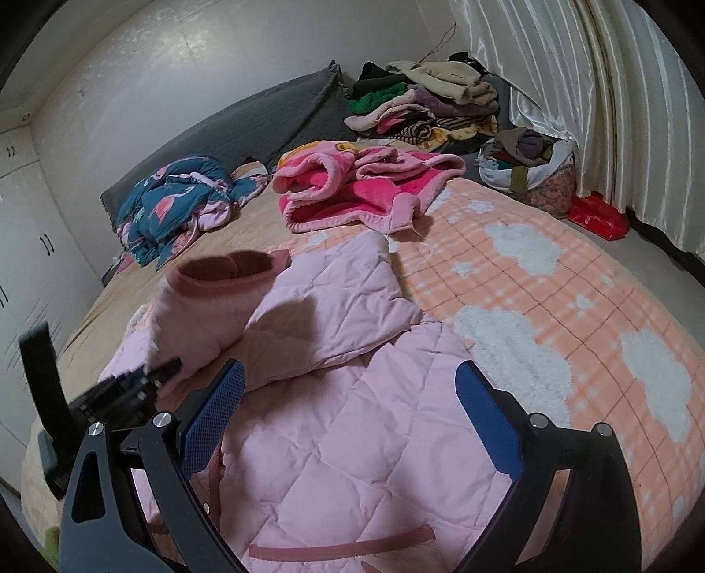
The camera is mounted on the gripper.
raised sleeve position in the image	(x=207, y=304)
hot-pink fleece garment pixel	(x=353, y=190)
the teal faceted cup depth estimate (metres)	Not in frame.
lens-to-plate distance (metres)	Not in the image.
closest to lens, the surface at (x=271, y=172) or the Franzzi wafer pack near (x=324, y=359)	No Franzzi wafer pack visible.
